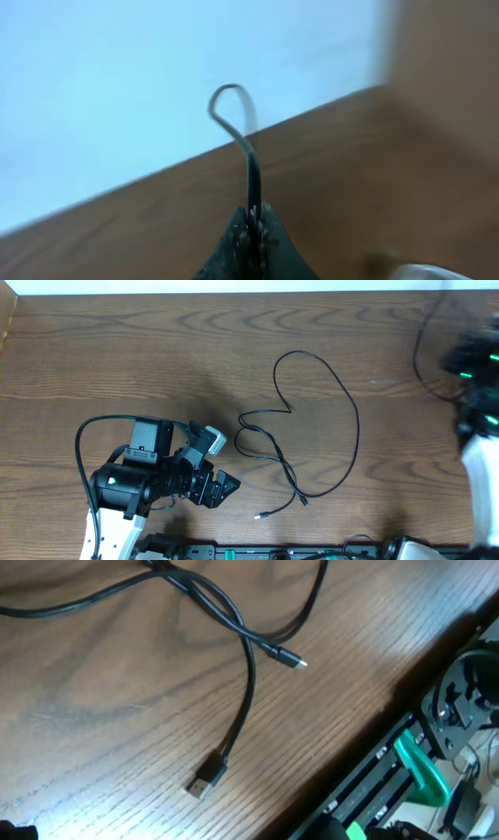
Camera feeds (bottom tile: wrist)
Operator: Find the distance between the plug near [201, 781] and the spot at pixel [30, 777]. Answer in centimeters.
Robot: 11.2 cm.
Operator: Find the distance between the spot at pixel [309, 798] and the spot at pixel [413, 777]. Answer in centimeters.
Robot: 10.5 cm.
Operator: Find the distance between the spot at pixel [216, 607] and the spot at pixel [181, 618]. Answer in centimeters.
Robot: 2.8 cm.
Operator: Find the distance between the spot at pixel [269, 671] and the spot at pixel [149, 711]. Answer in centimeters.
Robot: 10.5 cm.
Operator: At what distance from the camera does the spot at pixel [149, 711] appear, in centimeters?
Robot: 28.4 cm.
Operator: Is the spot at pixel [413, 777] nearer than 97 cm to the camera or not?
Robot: Yes.
